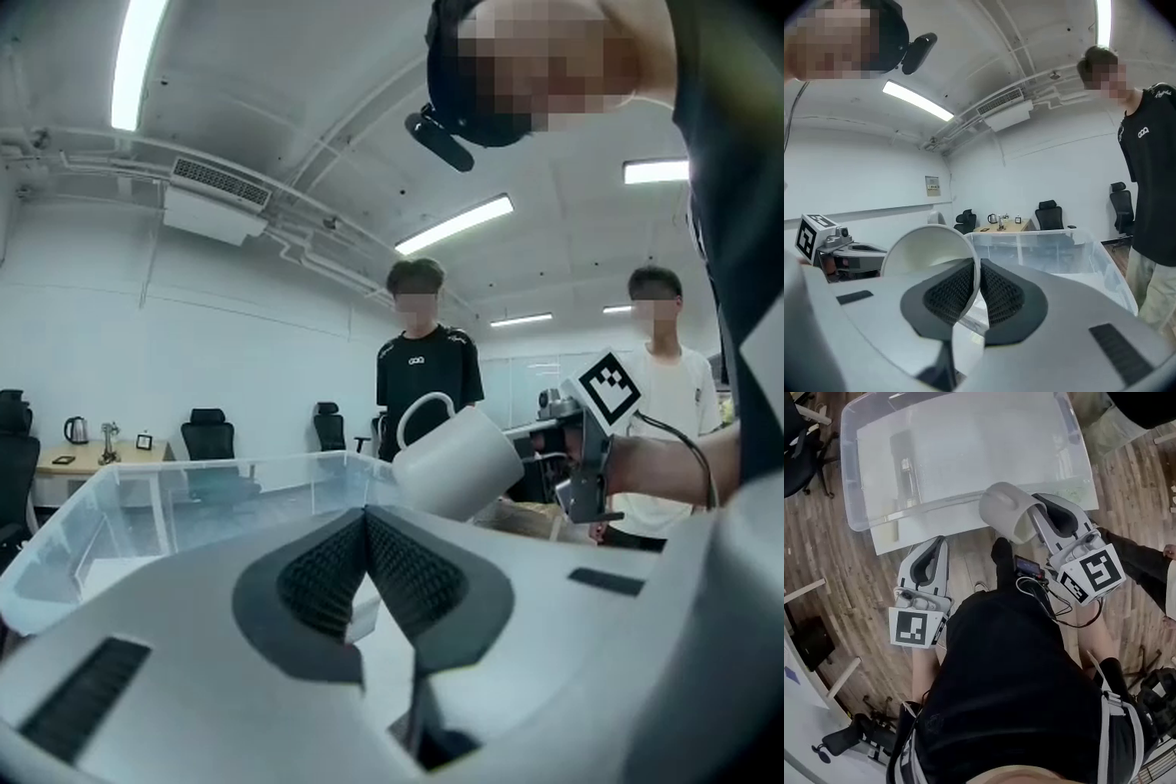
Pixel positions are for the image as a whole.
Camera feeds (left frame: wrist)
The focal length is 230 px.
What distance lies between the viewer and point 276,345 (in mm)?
2539

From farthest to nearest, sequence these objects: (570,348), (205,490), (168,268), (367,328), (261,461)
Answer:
(570,348) > (367,328) > (168,268) > (261,461) > (205,490)

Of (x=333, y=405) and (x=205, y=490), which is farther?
(x=333, y=405)

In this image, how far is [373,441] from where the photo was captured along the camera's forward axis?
368.4 centimetres

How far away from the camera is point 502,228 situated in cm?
291.2

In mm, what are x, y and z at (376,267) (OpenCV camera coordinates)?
(-229, -2031, 3480)

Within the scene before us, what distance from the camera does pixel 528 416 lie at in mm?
4789

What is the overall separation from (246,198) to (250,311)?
4.006 ft

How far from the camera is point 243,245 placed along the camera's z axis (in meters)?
2.130

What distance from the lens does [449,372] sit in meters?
0.917

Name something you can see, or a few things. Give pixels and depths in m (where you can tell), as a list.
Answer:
- cup [465,461]: 0.186 m
- basket [106,513]

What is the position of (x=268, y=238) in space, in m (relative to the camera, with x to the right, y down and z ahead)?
(-1.526, -1.991, 2.374)

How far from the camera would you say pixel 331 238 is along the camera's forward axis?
8.183 ft

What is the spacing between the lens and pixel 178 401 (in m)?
1.696

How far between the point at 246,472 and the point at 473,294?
5.743m

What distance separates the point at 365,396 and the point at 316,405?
0.913m

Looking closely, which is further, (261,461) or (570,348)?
(570,348)

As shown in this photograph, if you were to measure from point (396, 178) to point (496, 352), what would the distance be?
177.54 inches
